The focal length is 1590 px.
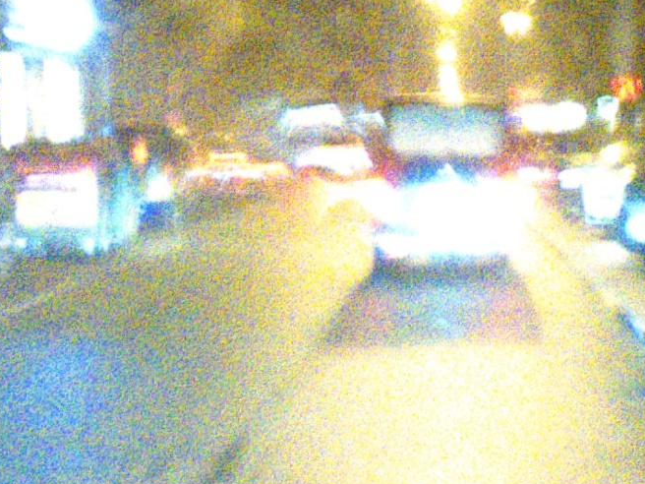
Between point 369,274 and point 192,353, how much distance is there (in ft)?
20.9

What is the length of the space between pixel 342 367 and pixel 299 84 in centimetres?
5822

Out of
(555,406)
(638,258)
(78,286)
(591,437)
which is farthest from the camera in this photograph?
(638,258)

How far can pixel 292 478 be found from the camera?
297 inches

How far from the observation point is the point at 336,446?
331 inches

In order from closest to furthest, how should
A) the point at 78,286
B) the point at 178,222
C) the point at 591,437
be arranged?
the point at 591,437 < the point at 78,286 < the point at 178,222

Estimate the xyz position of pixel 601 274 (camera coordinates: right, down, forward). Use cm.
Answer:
(315, 36, 1785)

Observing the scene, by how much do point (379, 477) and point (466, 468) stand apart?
43cm

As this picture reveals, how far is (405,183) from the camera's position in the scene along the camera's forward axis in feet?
58.0

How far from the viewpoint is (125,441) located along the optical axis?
854cm

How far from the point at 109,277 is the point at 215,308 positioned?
125 inches

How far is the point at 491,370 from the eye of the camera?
11131mm

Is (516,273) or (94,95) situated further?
(94,95)

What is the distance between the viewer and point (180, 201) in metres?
24.8

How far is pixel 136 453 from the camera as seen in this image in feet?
26.7

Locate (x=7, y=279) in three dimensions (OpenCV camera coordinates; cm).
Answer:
(-338, 38, 1756)

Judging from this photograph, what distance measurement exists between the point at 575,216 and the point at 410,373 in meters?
14.1

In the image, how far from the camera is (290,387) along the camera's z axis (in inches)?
403

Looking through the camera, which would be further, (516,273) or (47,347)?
(516,273)

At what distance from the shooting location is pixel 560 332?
12.9 meters

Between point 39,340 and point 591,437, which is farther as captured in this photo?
point 39,340

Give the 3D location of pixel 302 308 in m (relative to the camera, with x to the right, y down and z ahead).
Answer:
(-0.17, 0.57, 14.71)

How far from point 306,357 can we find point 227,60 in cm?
4957
